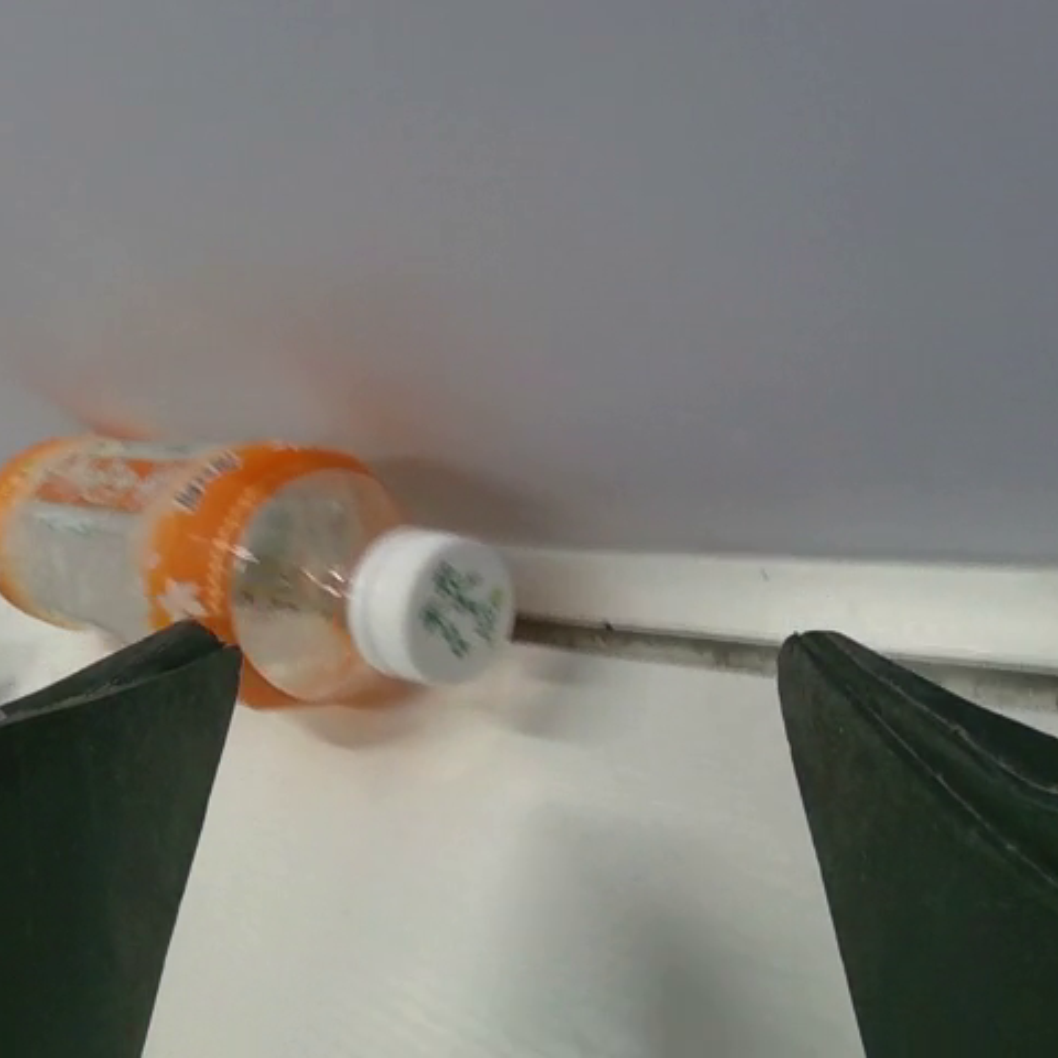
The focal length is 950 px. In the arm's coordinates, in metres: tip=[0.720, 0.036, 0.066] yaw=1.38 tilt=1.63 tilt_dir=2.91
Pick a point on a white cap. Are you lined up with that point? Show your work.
White cap: pixel (433, 585)
Spot straight below the gripper: (655, 780)
Error right in the image ≈ -0.019 m
Error up in the image ≈ 0.023 m
Image right, in the arm's axes = (cos(yaw), sin(yaw)) = (cos(1.38), sin(1.38)) = (0.190, 0.982)
Image up, in the arm's axes = (-sin(yaw), cos(yaw)) = (-0.982, 0.190)
Move = error right × image right + error up × image up = -0.019 × (0.190, 0.982) + 0.023 × (-0.982, 0.190) = (-0.026, -0.014) m
Target = tip + move = (0.720, 0.036) + (-0.026, -0.014) = (0.694, 0.022) m
Distance to move = √((-0.026)² + (-0.014)²) = 0.030 m
Lined up (within 0.02 m)? 0.030 ≥ 0.02, so no
